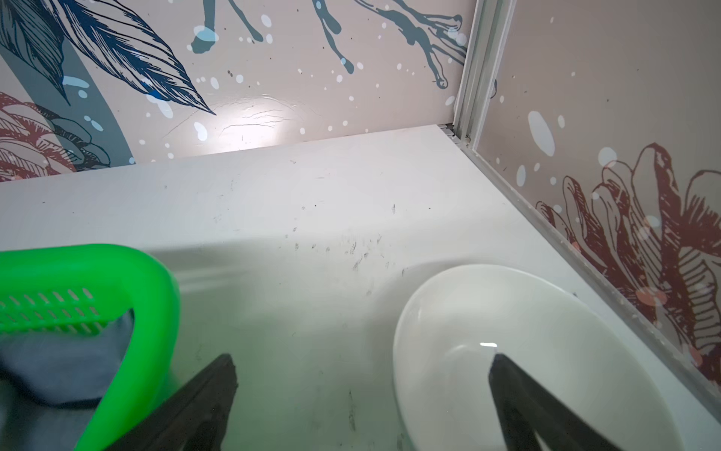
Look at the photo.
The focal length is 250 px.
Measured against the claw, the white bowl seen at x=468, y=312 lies right.
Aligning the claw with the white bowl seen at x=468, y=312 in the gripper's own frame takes 8cm right and 5cm down.
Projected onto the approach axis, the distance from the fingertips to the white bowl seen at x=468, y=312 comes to 8cm.
